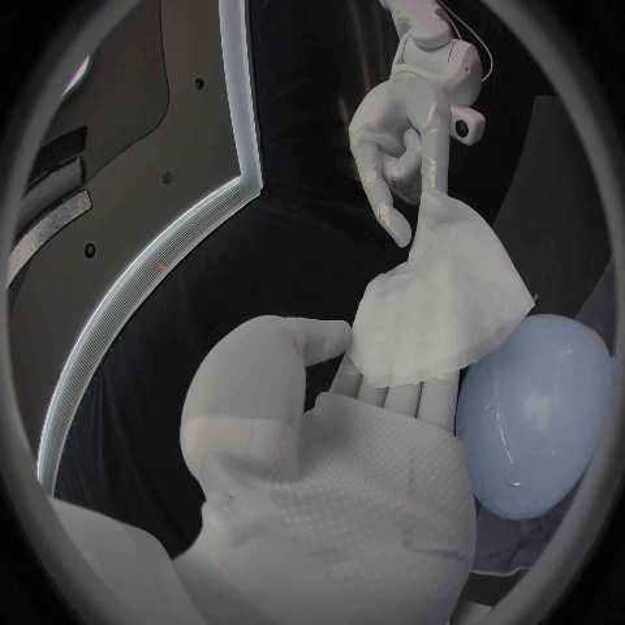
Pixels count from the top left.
How far back from the lens is pixel (171, 458)?
A. 507 mm B. 164 mm C. 289 mm D. 93 mm
=> A. 507 mm
How far back from the lens is pixel (251, 238)?
A. 1057 mm B. 1763 mm
=> A. 1057 mm
How far back from the lens is pixel (197, 354)?
A. 361 mm B. 726 mm C. 1462 mm
=> B. 726 mm
